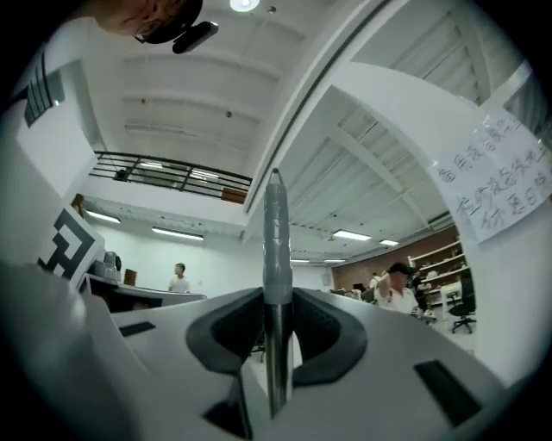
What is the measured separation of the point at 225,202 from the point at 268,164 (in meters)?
1.22

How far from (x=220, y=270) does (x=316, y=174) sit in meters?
2.92

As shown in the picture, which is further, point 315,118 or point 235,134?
point 235,134

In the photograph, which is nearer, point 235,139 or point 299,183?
point 299,183

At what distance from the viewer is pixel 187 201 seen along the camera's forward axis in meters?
1.97

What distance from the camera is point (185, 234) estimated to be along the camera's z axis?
2.33 meters

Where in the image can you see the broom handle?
(276,226)

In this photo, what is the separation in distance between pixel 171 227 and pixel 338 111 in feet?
12.39

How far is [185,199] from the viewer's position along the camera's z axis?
77.31 inches

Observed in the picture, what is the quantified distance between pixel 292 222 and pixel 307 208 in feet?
1.88

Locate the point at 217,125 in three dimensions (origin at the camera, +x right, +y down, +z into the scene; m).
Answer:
(-2.083, -3.307, 3.500)

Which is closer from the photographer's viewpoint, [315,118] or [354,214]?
[315,118]

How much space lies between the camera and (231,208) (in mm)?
2293

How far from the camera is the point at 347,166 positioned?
147.8cm

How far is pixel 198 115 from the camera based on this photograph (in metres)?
3.09

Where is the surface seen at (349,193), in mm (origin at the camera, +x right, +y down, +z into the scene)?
(1139, -498, 1949)

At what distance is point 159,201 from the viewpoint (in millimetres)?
1732

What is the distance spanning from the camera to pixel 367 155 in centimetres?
120.3
